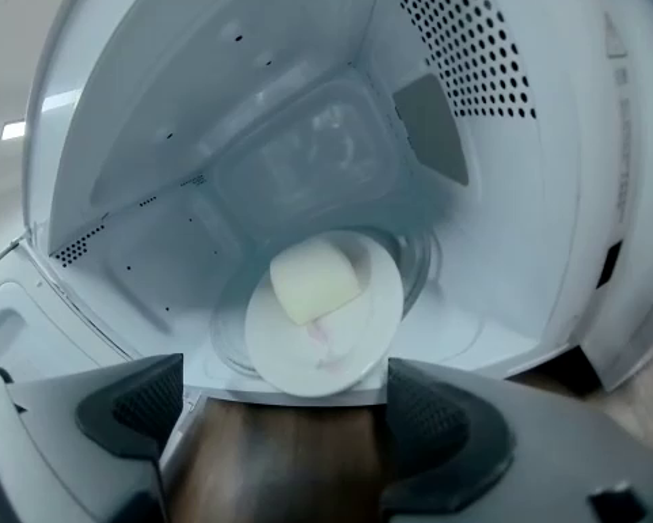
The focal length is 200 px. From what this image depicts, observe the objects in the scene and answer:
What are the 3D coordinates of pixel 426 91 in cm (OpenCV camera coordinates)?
(6.7, -10.4, 10.4)

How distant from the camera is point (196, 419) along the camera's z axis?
0.166m

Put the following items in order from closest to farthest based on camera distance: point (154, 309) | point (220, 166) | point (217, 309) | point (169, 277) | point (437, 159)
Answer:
point (437, 159)
point (154, 309)
point (169, 277)
point (217, 309)
point (220, 166)

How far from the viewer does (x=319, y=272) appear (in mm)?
144

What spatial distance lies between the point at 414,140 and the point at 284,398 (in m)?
0.250

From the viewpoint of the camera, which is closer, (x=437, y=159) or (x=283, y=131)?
(x=437, y=159)

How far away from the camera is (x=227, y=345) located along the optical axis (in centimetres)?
18.8

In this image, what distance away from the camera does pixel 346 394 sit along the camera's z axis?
11.6cm

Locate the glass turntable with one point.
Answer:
(420, 261)

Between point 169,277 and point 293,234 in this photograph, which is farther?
point 293,234

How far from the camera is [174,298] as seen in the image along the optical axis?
20.2 centimetres

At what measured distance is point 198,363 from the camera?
0.180m

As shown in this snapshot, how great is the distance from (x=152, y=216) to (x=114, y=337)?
15.0 cm

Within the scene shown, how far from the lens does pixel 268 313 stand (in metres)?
0.164

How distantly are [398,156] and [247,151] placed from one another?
0.215 m

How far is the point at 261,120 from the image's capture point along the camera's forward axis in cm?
23.7

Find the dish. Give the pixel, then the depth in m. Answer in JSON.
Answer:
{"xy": [323, 314], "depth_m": 0.147}

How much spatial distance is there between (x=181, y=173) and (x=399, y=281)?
295 mm

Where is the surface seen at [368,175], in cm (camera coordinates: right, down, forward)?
(6.2, -12.1, 28.3)
